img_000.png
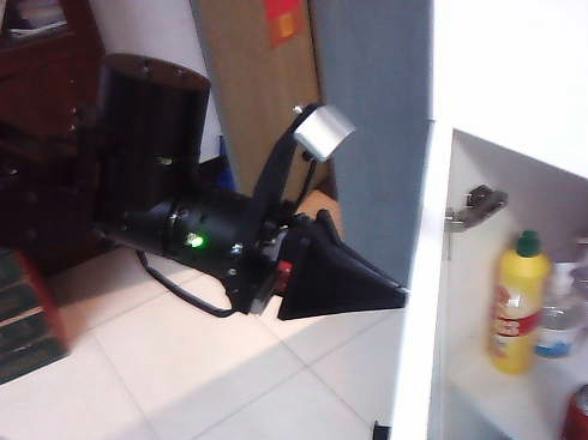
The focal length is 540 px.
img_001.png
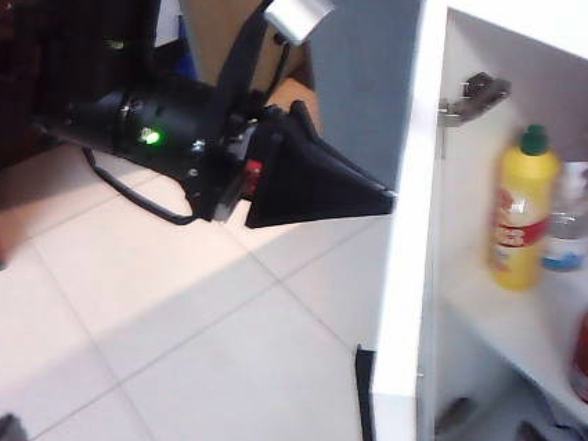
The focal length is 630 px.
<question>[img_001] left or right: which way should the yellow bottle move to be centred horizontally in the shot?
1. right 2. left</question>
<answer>2</answer>
